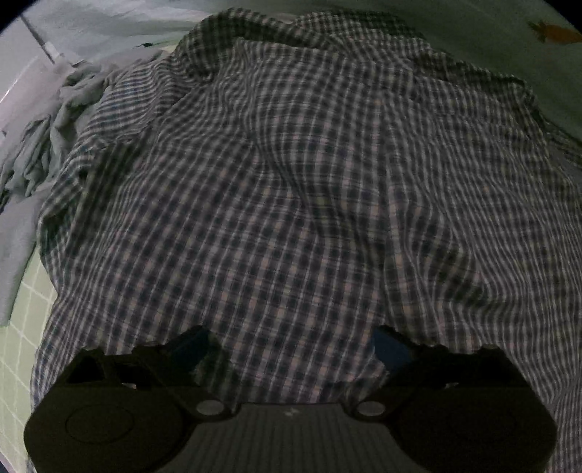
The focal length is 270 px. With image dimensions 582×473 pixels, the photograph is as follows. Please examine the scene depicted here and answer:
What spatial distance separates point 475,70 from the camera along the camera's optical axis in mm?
203

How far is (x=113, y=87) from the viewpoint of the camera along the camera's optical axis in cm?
23.6

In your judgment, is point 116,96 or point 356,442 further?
point 116,96

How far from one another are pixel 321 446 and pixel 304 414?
0.012 meters

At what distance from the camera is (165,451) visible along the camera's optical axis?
1.60 inches

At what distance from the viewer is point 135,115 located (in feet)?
0.725

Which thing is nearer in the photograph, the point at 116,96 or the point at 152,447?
the point at 152,447

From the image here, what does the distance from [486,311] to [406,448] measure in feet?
0.450

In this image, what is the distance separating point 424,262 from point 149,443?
0.159 m

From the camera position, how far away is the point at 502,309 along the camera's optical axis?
134 millimetres

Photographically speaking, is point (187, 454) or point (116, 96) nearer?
point (187, 454)

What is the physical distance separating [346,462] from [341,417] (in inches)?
0.59

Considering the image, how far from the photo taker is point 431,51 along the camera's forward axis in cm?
21.0

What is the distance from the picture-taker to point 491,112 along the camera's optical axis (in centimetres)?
19.6

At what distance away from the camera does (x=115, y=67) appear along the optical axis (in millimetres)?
257

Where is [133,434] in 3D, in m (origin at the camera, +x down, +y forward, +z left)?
(0.039, 0.043, 0.035)

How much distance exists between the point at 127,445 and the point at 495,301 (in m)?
0.191

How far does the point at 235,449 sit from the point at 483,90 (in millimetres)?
369

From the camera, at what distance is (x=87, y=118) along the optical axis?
21.0 centimetres

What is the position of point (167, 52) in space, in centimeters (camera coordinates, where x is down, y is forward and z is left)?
(-30.9, 28.4, 18.4)

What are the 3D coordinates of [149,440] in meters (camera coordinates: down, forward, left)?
(0.039, 0.043, 0.030)
